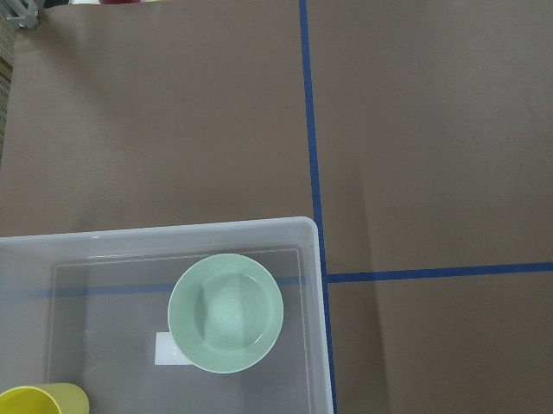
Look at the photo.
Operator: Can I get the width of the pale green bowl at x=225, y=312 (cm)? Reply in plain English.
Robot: Edge to edge, the pale green bowl at x=225, y=312 spans 12.3 centimeters.
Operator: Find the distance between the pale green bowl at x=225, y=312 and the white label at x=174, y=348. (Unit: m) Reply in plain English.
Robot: From the pale green bowl at x=225, y=312 to the white label at x=174, y=348 it is 0.069 meters.
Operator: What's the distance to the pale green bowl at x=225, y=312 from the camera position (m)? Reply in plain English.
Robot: The pale green bowl at x=225, y=312 appears at a camera distance of 0.454 meters.
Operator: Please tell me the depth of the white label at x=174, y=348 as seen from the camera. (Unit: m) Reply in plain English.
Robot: Seen from the camera, the white label at x=174, y=348 lies at a depth of 0.448 meters.
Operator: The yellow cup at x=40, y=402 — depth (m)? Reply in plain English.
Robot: The range from the camera to the yellow cup at x=40, y=402 is 0.408 meters.
